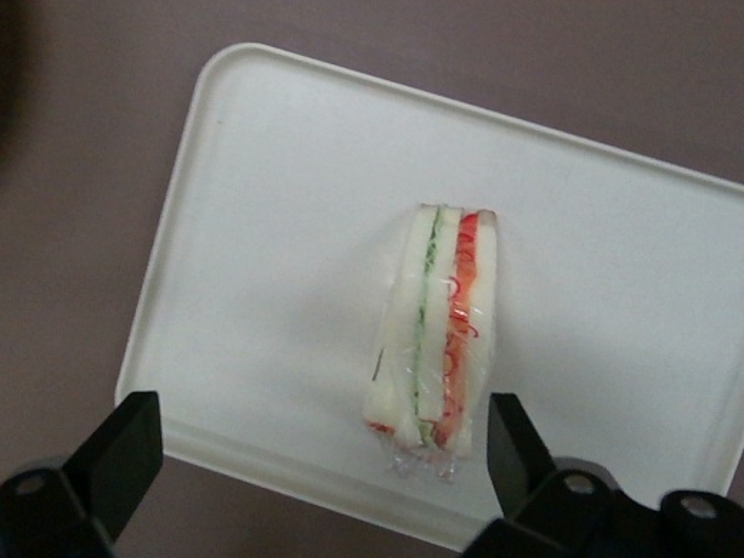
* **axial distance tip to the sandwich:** 10.8 centimetres
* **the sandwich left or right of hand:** right
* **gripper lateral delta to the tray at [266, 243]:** left 5.2 centimetres
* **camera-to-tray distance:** 34.9 centimetres
